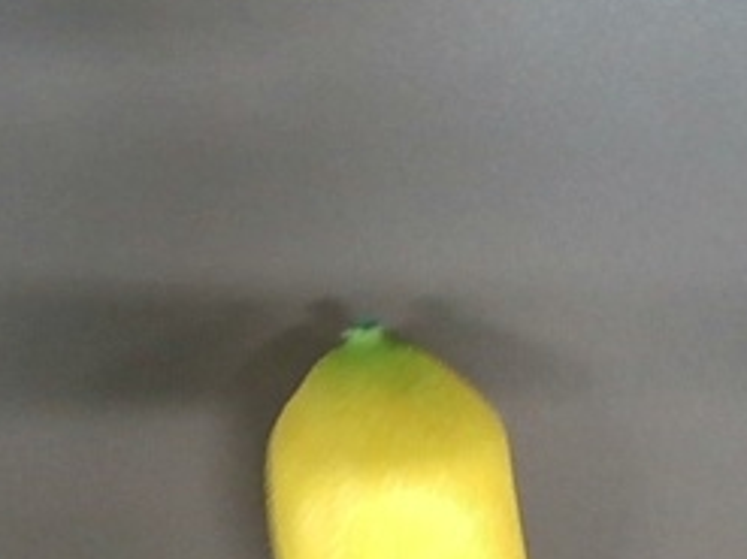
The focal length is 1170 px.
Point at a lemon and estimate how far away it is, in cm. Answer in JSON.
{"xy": [397, 530], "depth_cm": 24.5}
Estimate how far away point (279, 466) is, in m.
0.258
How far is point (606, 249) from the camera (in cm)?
28.9
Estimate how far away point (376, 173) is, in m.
0.286
